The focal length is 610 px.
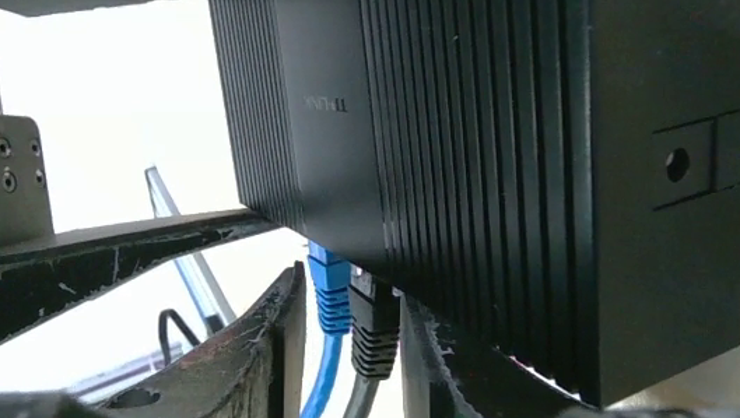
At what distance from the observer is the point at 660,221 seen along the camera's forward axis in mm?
73

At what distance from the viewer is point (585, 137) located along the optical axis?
6.7 cm

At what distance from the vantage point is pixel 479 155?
8.5cm

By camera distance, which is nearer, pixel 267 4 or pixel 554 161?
pixel 554 161

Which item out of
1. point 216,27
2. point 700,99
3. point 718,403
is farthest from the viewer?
point 216,27

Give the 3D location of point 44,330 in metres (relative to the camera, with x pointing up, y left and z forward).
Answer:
(-0.136, 0.366, 0.676)

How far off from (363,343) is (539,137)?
0.276 feet

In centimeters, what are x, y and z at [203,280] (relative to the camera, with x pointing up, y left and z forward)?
(-6.1, 14.4, 52.3)

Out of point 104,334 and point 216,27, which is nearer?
point 216,27

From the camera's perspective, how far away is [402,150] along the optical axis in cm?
10.3

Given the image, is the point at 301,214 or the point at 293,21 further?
the point at 301,214

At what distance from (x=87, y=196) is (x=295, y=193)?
54.8 centimetres

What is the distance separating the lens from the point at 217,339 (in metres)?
0.097

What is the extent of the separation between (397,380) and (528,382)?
13.0cm

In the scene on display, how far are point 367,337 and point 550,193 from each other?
0.257 ft

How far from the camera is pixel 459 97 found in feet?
0.280

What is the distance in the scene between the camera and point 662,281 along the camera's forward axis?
76mm

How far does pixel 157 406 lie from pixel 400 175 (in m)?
0.055

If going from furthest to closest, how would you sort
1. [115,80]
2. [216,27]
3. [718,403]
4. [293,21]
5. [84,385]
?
[84,385] > [115,80] > [216,27] > [293,21] > [718,403]

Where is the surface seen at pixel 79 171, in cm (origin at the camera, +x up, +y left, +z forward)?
(3.8, 29.2, 60.3)

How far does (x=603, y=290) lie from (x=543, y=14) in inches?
1.30

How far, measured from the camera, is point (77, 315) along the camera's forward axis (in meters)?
0.688

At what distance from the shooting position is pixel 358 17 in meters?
0.104
